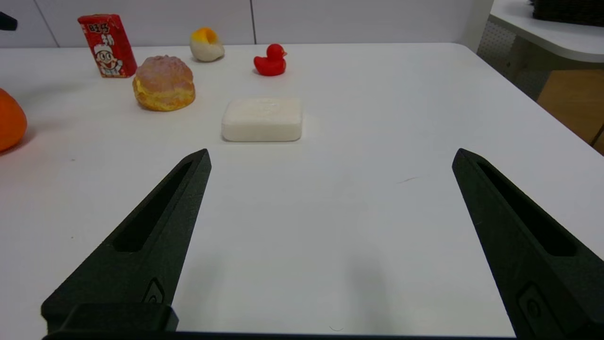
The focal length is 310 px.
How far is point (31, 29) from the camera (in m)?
0.598
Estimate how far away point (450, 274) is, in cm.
20.3
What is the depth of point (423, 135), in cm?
33.8
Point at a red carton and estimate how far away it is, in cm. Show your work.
Position in the image: (101, 26)
Edges: (91, 51), (127, 38)
Size in pixels = √((127 - 91)² + (51 - 38)²) = 38 px
Physical size ≈ 5.5 cm
Distance from the camera = focal length × physical size / size in pixels = 310 × 5.5 / 38 = 44.9 cm
